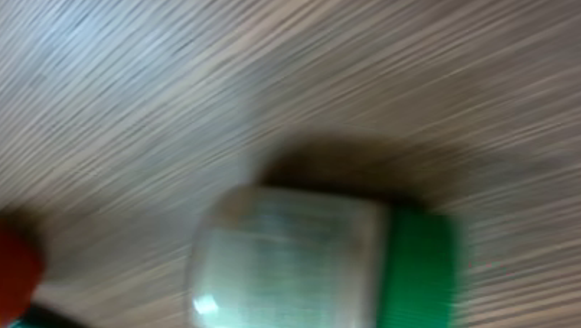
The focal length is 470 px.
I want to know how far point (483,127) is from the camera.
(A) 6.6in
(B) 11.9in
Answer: A
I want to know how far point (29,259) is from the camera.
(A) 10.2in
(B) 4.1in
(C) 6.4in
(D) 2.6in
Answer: A
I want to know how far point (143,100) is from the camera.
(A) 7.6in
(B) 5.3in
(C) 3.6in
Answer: A
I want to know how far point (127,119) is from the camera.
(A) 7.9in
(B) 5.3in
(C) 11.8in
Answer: A
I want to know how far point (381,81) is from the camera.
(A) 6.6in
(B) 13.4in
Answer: A
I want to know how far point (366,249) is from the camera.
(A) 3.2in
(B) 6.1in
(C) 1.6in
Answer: B
